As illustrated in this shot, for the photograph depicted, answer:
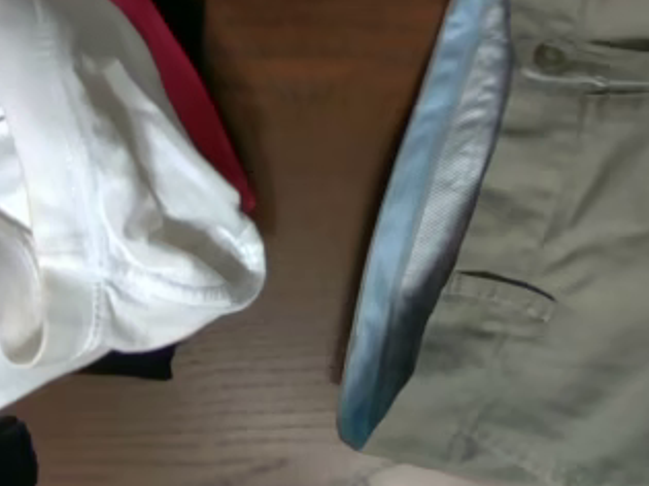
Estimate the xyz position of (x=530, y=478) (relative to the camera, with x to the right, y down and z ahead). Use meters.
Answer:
(0.108, 0.123, 0.350)

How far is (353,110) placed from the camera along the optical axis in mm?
333

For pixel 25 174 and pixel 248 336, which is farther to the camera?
pixel 248 336

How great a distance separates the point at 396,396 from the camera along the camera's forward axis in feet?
1.134

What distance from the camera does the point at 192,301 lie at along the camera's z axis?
259 millimetres

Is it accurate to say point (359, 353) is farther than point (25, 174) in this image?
Yes

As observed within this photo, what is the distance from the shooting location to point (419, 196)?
33.5 cm

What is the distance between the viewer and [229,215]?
0.267 meters

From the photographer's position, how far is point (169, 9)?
12.83 inches

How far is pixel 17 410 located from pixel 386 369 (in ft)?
0.616

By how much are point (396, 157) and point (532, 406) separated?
147 mm

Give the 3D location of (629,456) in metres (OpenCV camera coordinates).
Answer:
(0.160, 0.112, 0.349)

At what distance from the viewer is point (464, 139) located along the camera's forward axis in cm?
33.3

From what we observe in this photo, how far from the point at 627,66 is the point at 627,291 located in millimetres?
115

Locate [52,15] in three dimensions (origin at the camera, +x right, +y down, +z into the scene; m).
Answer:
(-0.081, -0.068, 0.198)

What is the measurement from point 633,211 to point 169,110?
23.6cm

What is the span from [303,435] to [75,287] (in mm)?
161

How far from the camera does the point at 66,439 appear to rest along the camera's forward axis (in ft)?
1.142

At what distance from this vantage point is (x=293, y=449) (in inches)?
13.74

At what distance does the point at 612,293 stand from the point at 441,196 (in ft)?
0.337
